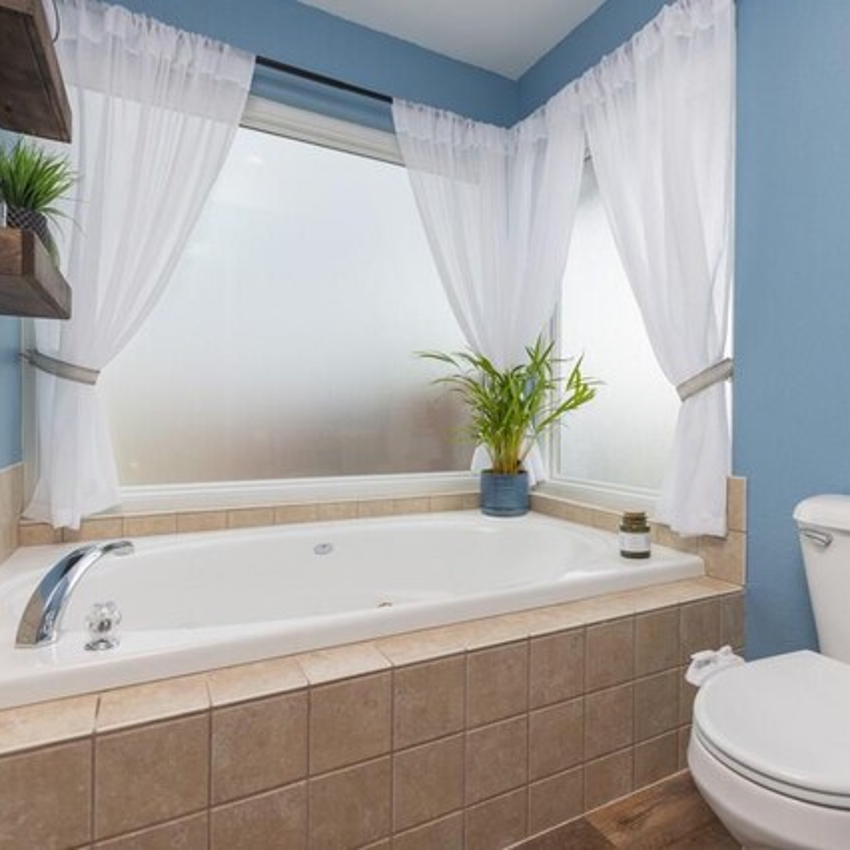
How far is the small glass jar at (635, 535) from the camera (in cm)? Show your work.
Edges: (633, 511), (635, 559)
Real span ~ 15.5 cm
Apparent span = sqrt((635 - 633)**2 + (559 - 511)**2) = 48 px
Focal length ~ 580 px
Depth = focal length * real span / apparent span = 580 * 15.5 / 48 = 187.3 cm
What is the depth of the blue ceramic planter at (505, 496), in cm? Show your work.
Edges: (479, 493), (530, 493)
Real span ~ 22.4 cm
Apparent span = 530 - 479 = 51 px
Depth = focal length * real span / apparent span = 580 * 22.4 / 51 = 254.7 cm
